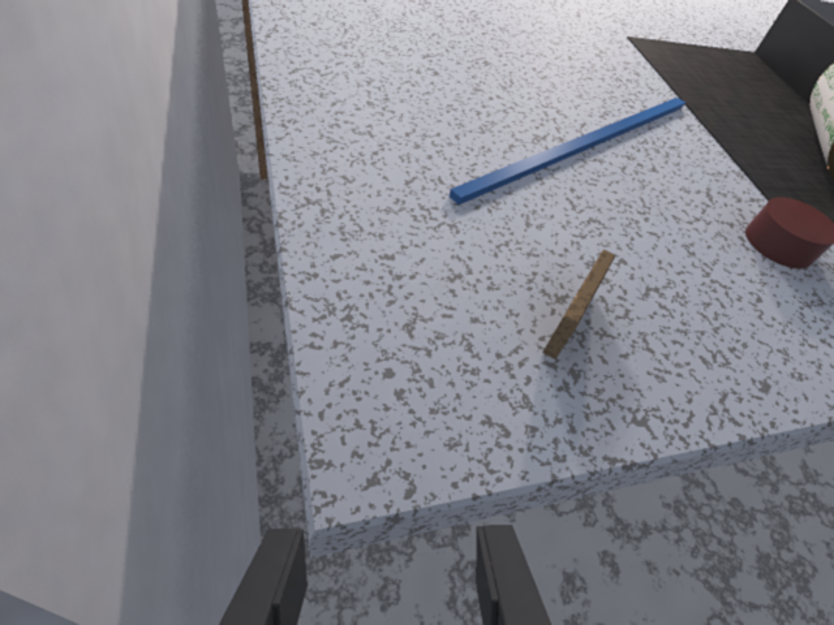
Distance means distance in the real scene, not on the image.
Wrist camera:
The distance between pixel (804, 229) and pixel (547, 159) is 155 millimetres.
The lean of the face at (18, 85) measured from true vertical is 0 degrees.
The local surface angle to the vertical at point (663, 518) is 90 degrees.
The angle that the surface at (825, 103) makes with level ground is 82 degrees.
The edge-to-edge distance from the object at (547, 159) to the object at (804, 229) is 110 millimetres.
